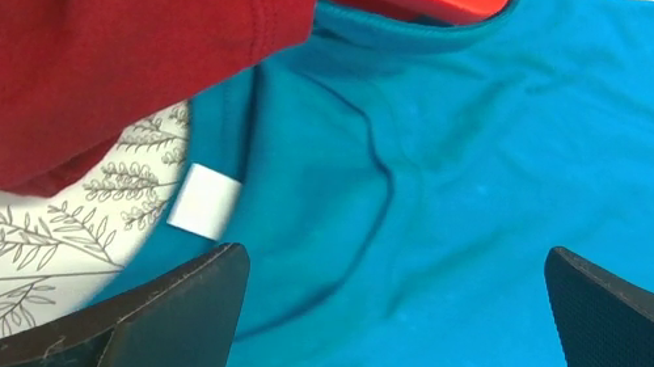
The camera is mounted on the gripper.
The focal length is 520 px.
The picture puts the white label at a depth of 209mm.
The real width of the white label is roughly 21mm.
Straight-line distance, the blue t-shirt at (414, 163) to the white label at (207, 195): 103mm.
